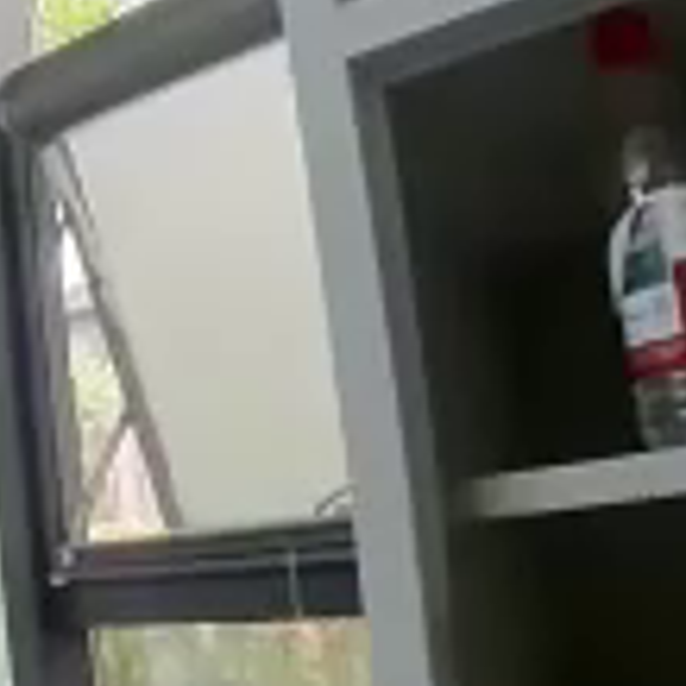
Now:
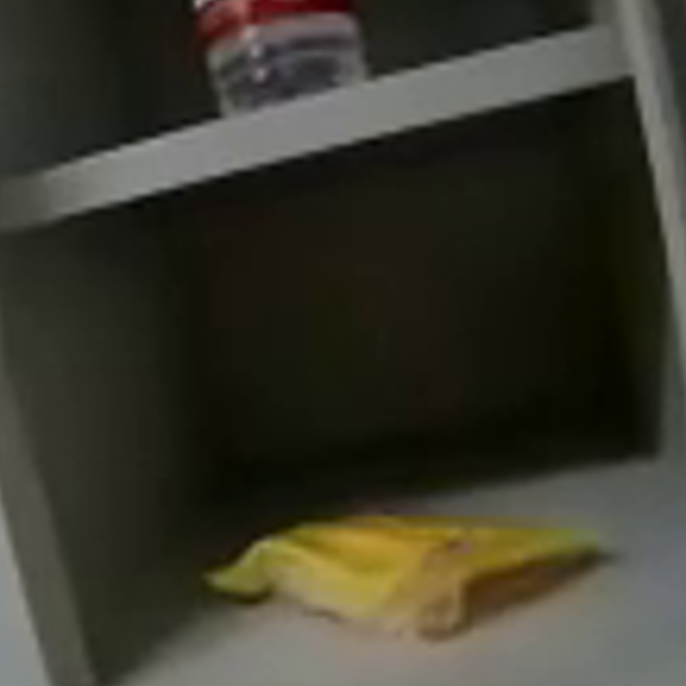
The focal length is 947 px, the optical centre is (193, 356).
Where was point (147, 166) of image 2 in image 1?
[589, 482]
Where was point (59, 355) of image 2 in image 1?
[488, 626]
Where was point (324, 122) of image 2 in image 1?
out of view
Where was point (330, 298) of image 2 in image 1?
out of view
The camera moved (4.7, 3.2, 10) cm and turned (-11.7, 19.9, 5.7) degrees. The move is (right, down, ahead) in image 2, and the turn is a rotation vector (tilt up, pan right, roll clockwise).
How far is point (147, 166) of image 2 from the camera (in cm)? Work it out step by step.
Match in image 1: (589, 482)
Lens distortion: too large to triangulate
Estimated depth ≈ 37.1 cm
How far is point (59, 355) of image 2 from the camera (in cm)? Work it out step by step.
Match in image 1: (488, 626)
Lens distortion: too large to triangulate
Estimated depth ≈ 41.3 cm
